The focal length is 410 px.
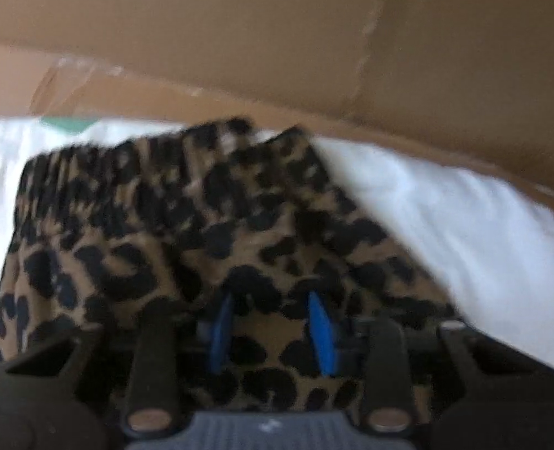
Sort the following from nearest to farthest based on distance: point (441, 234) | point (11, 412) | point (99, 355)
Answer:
1. point (11, 412)
2. point (99, 355)
3. point (441, 234)

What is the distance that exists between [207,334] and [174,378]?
24 mm

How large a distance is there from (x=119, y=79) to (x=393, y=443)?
0.26 m

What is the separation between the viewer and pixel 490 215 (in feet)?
0.63

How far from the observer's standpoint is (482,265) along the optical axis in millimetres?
186

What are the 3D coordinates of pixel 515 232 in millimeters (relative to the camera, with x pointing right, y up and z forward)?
(122, -5, 186)

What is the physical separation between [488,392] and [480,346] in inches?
0.79

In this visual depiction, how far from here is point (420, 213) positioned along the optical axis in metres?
0.20

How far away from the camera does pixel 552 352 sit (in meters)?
0.17

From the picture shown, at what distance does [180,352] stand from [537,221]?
191 millimetres

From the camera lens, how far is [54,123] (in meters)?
0.21

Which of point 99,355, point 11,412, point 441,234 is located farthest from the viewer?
point 441,234

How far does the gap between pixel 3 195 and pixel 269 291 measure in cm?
15.7

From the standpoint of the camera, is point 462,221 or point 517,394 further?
point 462,221

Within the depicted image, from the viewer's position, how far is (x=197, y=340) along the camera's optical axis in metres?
0.09

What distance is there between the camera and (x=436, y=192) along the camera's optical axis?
0.652 ft

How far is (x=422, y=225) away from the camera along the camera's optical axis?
0.632ft

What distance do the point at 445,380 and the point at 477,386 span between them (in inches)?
0.43

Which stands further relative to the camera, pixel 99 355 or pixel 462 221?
pixel 462 221

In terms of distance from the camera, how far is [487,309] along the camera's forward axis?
180mm

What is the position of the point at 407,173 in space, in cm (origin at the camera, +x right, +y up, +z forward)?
(6.7, 2.6, 20.2)

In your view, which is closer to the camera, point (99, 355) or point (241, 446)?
point (241, 446)

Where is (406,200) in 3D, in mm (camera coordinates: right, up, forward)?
(64, 12, 197)
